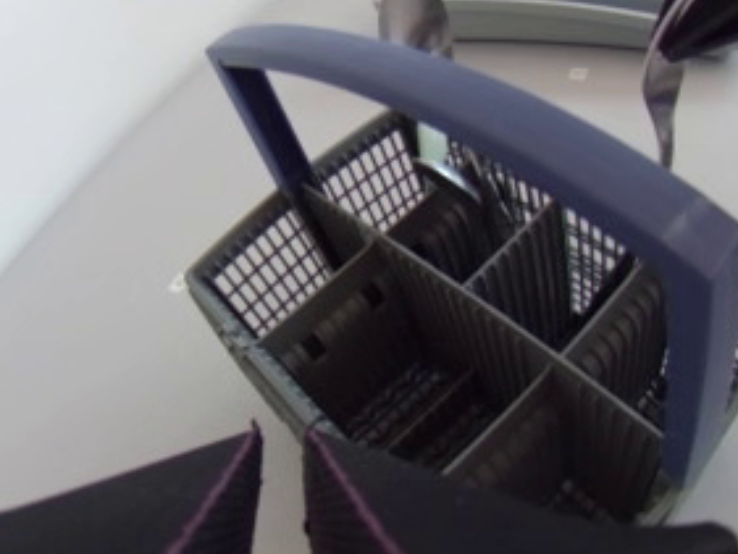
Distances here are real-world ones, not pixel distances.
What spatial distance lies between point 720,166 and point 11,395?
0.592 meters

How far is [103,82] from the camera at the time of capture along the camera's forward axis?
0.639m

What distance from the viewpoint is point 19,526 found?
1.81 inches

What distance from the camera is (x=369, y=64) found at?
14.8 centimetres

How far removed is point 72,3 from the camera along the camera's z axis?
1.884 feet

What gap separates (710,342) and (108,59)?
706mm

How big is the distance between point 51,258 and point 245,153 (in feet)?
0.772

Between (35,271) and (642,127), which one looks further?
(35,271)

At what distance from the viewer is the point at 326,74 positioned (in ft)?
0.518

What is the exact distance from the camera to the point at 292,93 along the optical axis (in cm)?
59.8

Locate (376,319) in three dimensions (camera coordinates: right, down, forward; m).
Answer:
(0.004, 0.020, 0.278)

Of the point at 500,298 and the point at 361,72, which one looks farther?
the point at 500,298

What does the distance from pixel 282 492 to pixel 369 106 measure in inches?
13.96

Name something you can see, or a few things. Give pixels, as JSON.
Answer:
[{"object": "grey handle", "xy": [671, 108]}]

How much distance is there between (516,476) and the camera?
21.2 cm

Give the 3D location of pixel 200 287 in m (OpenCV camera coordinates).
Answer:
(-0.080, 0.005, 0.275)

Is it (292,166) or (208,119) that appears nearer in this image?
(292,166)

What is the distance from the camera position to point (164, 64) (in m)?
0.701
